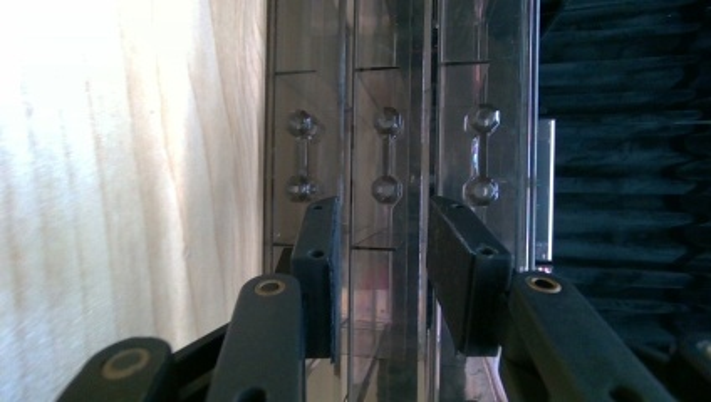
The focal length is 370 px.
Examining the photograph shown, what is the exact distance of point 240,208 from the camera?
13.7 centimetres

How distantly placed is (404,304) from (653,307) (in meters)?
2.069

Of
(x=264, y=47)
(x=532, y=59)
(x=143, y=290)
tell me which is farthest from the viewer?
(x=264, y=47)

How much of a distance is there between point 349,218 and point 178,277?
65mm

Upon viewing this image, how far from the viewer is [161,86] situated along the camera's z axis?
96 mm

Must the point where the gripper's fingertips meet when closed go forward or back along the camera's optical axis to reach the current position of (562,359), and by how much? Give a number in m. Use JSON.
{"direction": "back", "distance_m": 0.063}

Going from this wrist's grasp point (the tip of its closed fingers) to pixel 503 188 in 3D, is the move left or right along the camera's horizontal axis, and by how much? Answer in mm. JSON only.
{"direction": "right", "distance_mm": 46}

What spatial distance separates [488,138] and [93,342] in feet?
0.427

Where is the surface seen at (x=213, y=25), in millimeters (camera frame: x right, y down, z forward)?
(-46, -57, 117)

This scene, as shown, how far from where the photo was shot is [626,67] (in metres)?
1.631

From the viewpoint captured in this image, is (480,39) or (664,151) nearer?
(480,39)

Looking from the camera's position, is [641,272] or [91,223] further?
[641,272]

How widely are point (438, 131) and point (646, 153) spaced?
197.5cm

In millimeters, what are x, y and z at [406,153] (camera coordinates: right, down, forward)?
(20, -18, 141)

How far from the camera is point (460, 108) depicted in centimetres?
13.6

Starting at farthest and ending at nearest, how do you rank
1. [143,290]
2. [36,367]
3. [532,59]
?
[532,59] → [143,290] → [36,367]

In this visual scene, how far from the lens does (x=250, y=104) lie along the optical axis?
14.3 centimetres

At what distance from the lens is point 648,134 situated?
1623 mm

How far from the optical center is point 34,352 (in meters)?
0.067

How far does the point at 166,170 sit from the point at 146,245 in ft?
0.069

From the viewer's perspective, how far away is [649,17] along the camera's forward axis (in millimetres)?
1601

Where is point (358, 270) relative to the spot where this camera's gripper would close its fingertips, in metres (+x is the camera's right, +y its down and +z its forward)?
(-0.008, 0.021, 0.031)

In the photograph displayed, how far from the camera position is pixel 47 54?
68 millimetres

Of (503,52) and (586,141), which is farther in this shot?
(586,141)

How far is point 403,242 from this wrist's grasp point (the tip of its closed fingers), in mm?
32

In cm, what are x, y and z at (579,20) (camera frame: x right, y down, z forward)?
(103.5, -83.1, 166.7)
